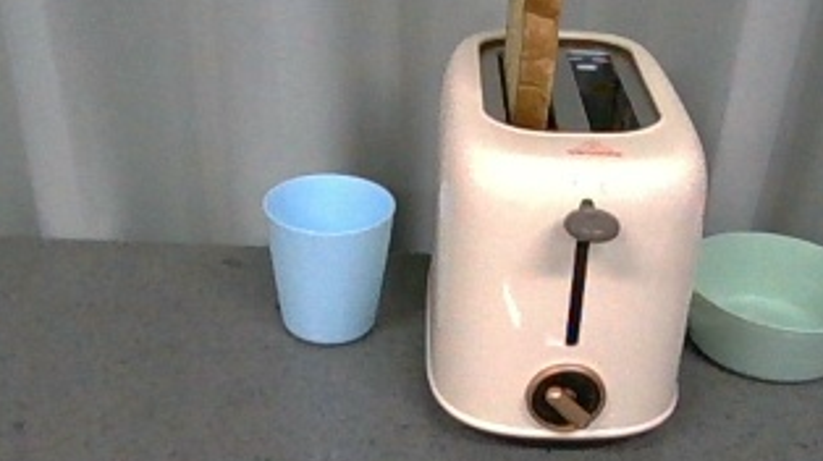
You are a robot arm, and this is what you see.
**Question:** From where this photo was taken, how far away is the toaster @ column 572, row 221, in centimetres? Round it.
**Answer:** It's about 46 centimetres away.

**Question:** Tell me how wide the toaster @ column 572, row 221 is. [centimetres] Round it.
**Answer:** Best guess: 13 centimetres.

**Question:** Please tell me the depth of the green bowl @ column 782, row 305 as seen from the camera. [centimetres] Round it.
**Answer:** Somewhere near 71 centimetres.

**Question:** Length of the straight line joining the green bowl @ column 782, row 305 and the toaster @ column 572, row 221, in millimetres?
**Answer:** Roughly 307 millimetres.

